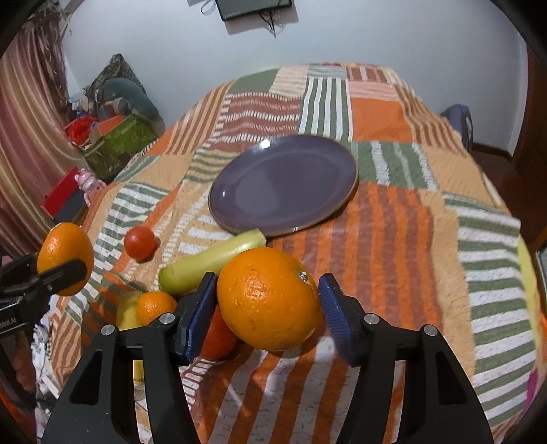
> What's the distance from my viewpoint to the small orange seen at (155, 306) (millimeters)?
141 millimeters
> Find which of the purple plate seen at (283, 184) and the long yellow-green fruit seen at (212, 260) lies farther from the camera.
the purple plate
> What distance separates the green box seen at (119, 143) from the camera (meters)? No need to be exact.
1.09 meters
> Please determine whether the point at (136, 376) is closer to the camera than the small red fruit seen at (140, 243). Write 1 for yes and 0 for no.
1
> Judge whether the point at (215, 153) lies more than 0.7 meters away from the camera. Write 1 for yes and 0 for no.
0
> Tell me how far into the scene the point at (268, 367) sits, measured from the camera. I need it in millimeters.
120 millimeters
